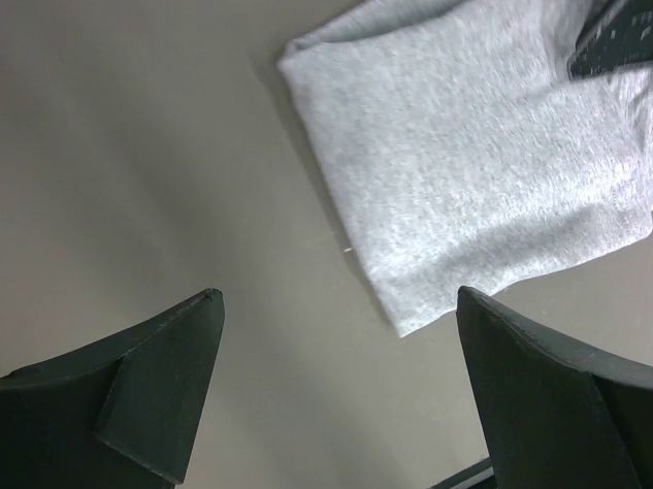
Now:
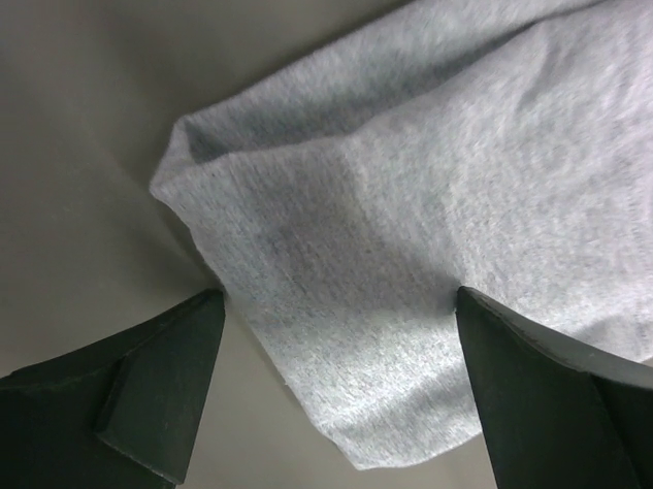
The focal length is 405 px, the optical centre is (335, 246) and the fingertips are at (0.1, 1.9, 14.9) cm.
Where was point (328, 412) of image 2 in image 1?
[378, 256]
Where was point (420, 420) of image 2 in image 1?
[446, 276]
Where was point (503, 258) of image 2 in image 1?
[497, 134]
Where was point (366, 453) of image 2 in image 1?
[406, 300]
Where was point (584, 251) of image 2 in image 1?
[556, 135]
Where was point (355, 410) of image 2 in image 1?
[397, 262]
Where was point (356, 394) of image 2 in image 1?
[397, 240]
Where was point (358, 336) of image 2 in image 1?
[397, 178]
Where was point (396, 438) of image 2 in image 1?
[429, 289]
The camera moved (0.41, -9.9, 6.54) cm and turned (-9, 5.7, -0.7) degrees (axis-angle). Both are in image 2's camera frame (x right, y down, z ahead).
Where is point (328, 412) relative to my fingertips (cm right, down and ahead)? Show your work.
In image 1: (378, 256)
Lens distortion: small
With the camera's turn undone = (378, 256) rotated by (9, -5.7, 0.7) degrees = (338, 192)
Shift in y = 192 - 412 = -220 px
Pixels from centre = 192 - 246 = -54 px
Depth = (focal length * move down - pixels from centre * move ahead) / shift = (405 * (-9.9) - (-54) * 6.54) / (-220) = (-4009.5 - (-353.16)) / (-220) = -3656.34 / (-220) = 16.6 cm
Right of the camera = (x - centre x) * depth / focal length = (328 - 335) * 16.6 / 405 = -0.3 cm
Down from the camera = (y - centre y) * depth / focal length = (412 - 246) * 16.6 / 405 = 6.8 cm
Offset = (right, down, depth) - fingertips = (-0.3, 6.8, 16.6) - (0.1, 1.9, 14.9) = (-0.4, 4.9, 1.7) cm
Is that point where the fingertips would close? no
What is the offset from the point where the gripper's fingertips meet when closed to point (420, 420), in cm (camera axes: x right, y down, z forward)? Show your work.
In image 1: (446, 276)
Lens distortion: small
With the camera's turn undone = (446, 276) rotated by (9, -5.7, 0.7) degrees = (404, 213)
Shift in y = 213 - 420 = -207 px
Pixels from centre = 213 - 246 = -33 px
Depth = (focal length * move down - pixels from centre * move ahead) / shift = (405 * (-9.9) - (-33) * 6.54) / (-207) = (-4009.5 - (-215.82)) / (-207) = -3793.68 / (-207) = 18.3 cm
Right of the camera = (x - centre x) * depth / focal length = (420 - 335) * 18.3 / 405 = 3.8 cm
Down from the camera = (y - centre y) * depth / focal length = (420 - 246) * 18.3 / 405 = 7.9 cm
Offset = (right, down, depth) - fingertips = (3.8, 7.9, 18.3) - (0.1, 1.9, 14.9) = (3.7, 6.0, 3.4) cm
Is that point where the fingertips would close? no
